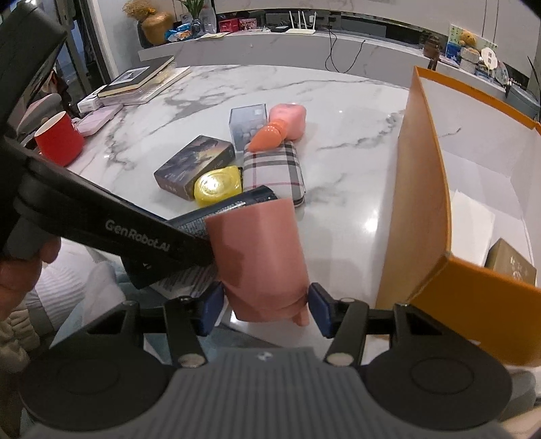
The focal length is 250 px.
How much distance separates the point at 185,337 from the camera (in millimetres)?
65

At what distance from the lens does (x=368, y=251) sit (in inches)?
7.60

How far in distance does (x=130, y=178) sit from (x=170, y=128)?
0.11 m

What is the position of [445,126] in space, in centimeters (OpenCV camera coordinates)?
(25.2, -13.7, 23.7)

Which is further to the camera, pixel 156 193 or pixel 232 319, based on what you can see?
pixel 156 193

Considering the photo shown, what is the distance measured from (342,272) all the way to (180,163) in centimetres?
20.3

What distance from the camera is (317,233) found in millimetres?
209

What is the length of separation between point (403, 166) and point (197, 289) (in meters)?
0.22

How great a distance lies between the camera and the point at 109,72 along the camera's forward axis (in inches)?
52.69

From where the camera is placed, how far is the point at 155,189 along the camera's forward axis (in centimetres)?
26.1

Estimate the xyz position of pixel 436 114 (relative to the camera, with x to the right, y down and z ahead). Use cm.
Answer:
(23.4, -15.0, 23.2)

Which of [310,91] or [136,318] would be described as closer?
[136,318]

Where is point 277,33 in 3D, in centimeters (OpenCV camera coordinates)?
(10.4, -113.4, 108.4)

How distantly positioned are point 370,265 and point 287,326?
0.278ft

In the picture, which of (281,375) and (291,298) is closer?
(281,375)

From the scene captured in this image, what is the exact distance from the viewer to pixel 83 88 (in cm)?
120.7

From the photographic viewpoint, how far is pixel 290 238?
0.12 metres

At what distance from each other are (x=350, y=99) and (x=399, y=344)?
412mm

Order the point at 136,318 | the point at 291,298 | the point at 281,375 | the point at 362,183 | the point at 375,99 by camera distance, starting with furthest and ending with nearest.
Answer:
the point at 375,99 → the point at 362,183 → the point at 291,298 → the point at 136,318 → the point at 281,375

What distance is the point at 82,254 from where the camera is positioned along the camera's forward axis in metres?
0.21

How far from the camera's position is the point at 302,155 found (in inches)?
10.81

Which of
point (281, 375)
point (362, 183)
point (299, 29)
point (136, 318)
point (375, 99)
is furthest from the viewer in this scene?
point (299, 29)

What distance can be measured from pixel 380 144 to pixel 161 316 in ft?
1.02
